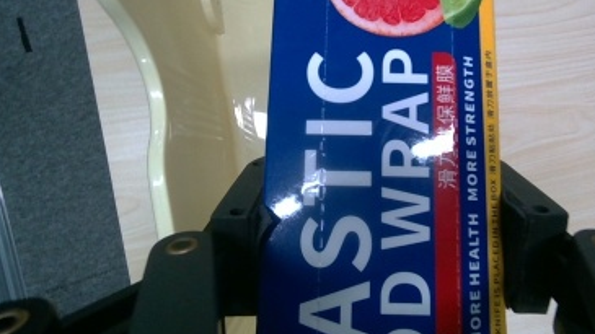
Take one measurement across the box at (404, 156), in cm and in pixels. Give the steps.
Real size: about 5.4 cm
Endpoints: (266, 156), (498, 156)
Size in the image = 498 - 266 = 232 px
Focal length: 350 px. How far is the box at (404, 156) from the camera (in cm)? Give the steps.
Depth = focal length * real size / size in the image = 350 * 5.4 / 232 = 8.1 cm
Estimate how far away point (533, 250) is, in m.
0.073
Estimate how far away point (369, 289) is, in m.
0.076
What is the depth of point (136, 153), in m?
0.348
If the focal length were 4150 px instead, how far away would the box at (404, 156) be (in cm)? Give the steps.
Depth = focal length * real size / size in the image = 4150 * 5.4 / 232 = 96.6 cm
